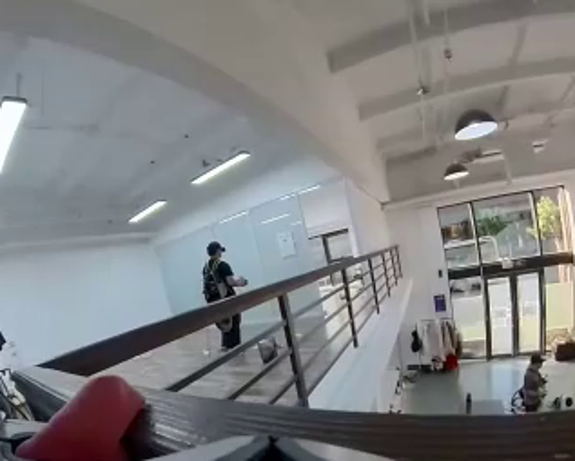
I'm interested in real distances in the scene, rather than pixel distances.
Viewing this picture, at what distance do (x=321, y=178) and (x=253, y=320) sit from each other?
304.4 centimetres

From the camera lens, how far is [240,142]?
505.4 cm

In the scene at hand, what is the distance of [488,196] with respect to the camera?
6198mm

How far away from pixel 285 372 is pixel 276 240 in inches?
106.40

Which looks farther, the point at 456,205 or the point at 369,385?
the point at 456,205

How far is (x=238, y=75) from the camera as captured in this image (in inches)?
58.26

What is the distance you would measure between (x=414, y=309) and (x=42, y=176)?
8477 millimetres

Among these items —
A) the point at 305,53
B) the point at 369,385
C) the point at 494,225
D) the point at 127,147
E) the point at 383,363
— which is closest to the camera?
the point at 369,385

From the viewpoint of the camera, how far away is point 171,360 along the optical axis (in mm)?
3773

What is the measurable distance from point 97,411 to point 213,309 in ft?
3.02

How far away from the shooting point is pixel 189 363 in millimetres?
3530

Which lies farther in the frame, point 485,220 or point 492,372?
point 485,220

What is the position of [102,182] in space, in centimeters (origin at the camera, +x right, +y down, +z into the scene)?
(-351.4, -109.0, 479.6)

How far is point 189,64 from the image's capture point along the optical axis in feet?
4.06

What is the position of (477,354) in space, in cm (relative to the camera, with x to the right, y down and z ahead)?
(515.3, 299.7, 595.2)

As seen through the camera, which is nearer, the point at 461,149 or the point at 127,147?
the point at 127,147

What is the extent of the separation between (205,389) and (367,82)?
4.74 m

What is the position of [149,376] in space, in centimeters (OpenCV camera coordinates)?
(-194.9, 195.2, 315.9)

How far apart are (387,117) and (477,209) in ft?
11.37

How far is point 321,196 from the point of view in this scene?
5.80m

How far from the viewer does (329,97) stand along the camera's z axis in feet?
10.87

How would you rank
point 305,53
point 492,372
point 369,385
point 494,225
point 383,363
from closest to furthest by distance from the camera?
point 369,385, point 383,363, point 305,53, point 492,372, point 494,225

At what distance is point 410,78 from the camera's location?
407.6cm
